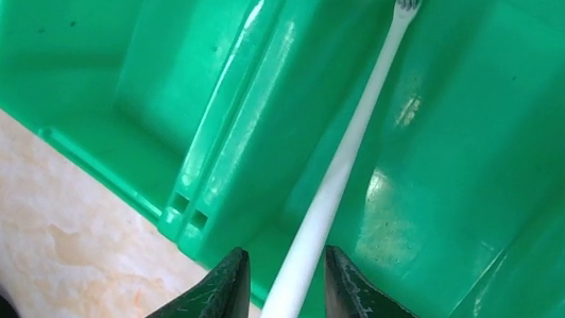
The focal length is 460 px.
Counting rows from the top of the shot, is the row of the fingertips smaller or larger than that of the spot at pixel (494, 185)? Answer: The row number is larger for the fingertips.
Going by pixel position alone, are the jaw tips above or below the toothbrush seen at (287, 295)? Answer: The jaw tips appear above the toothbrush seen at (287, 295) in the photo.
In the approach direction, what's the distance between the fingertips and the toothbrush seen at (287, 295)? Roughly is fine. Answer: Close to 1 cm.
